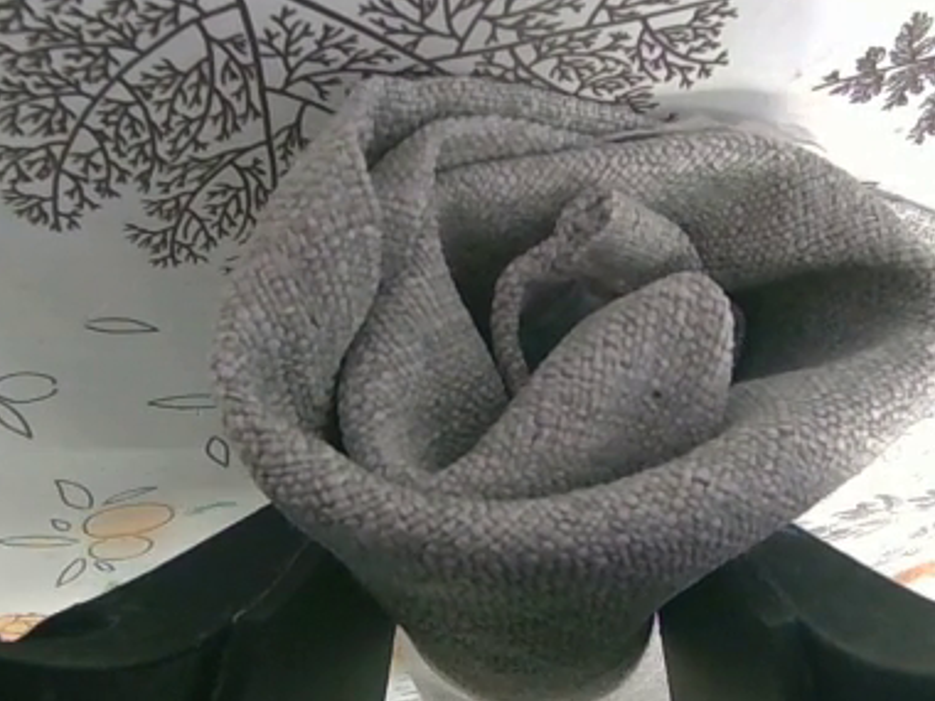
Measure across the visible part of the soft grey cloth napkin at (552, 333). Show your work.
Actual size ≈ 5.4 cm
Opposite edges: (342, 112), (752, 544)
Apparent size = √((752 - 342)² + (544 - 112)²) = 596 px
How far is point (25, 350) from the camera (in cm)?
10.5
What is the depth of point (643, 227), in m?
0.101
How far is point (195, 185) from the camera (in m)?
0.093
